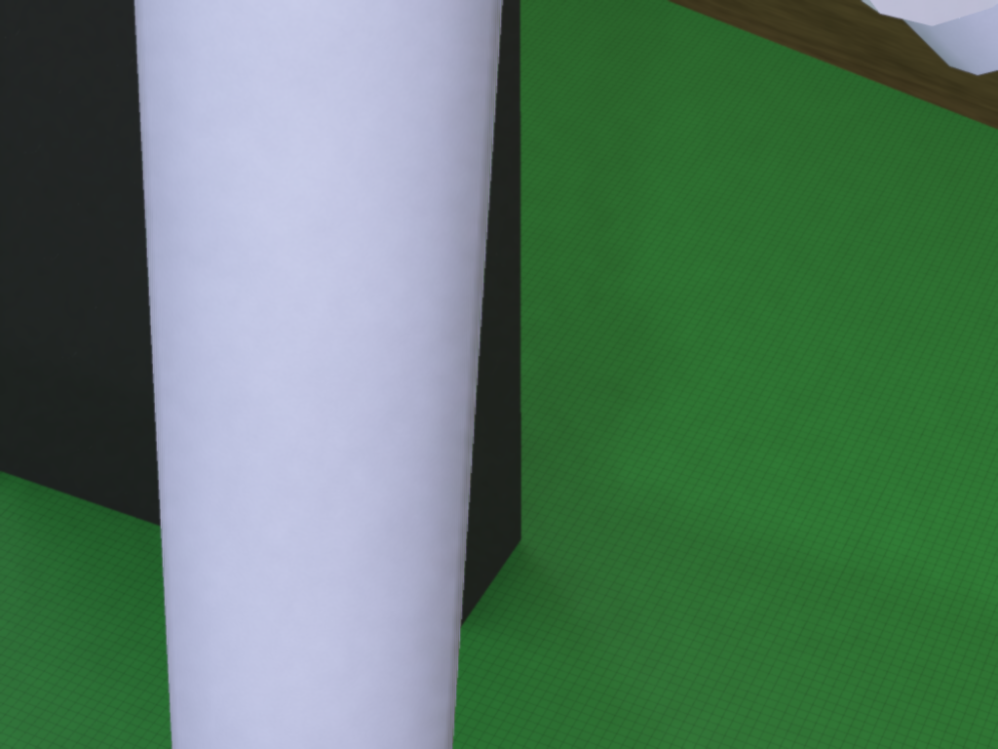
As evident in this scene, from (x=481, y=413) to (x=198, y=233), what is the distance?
1767 mm

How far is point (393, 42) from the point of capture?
32.3 centimetres

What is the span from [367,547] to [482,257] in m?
0.059

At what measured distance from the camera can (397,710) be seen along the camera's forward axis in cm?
41.6

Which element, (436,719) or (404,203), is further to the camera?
(436,719)

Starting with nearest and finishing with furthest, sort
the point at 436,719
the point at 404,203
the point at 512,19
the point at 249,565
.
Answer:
the point at 404,203, the point at 249,565, the point at 436,719, the point at 512,19

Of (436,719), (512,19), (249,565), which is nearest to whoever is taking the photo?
(249,565)

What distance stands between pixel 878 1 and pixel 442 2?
0.179 m

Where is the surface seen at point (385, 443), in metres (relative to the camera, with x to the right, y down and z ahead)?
(-0.021, 0.013, 0.372)

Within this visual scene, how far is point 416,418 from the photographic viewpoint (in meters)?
0.372

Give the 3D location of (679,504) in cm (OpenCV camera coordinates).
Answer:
(21.3, 15.4, 239.2)

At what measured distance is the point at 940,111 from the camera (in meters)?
3.086

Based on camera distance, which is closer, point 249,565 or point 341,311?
point 341,311

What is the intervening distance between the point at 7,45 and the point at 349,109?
70.04 inches

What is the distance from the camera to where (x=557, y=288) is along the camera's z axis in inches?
107.68

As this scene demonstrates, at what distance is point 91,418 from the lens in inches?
90.78

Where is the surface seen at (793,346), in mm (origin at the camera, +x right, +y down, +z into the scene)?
(383, -36, 2630)

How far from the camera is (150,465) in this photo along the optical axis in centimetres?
230.7

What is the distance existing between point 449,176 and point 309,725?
12.6cm

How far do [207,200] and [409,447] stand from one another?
0.208 ft

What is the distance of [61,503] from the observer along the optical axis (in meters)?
2.402

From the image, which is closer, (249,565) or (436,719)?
(249,565)

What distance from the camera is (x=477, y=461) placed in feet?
7.014
